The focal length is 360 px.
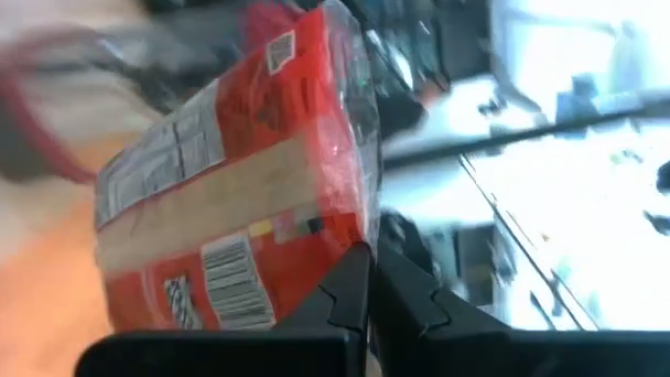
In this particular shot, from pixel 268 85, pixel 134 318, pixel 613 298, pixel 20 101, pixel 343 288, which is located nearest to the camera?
pixel 343 288

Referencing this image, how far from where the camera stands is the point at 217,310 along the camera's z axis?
132 millimetres

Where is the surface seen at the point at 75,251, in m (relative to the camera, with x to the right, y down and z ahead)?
(-0.264, 0.065, 0.361)

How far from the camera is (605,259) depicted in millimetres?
2142

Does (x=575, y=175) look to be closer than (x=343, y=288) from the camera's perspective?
No

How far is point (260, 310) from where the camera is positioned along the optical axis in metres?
0.124

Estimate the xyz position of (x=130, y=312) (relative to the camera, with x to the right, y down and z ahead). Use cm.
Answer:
(-9.1, 5.5, 15.7)

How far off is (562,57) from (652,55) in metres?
0.514

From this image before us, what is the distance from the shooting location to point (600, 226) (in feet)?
7.103

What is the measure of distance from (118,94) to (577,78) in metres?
2.699

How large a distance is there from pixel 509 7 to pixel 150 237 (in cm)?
269.0

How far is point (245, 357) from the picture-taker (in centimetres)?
3.5

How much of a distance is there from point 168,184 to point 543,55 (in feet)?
8.795

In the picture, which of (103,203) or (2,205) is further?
(2,205)

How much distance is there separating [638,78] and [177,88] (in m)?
2.854

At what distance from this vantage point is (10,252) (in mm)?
298

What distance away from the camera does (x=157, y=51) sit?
0.267 m

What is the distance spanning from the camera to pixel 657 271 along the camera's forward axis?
2.062m

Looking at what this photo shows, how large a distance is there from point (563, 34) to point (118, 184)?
277.9cm

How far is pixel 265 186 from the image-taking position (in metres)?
0.124

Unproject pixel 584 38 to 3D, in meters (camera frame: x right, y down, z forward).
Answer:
(1.586, -0.956, 2.241)

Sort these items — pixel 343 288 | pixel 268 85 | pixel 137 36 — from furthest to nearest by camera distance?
1. pixel 137 36
2. pixel 268 85
3. pixel 343 288

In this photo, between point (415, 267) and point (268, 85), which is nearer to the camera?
point (415, 267)
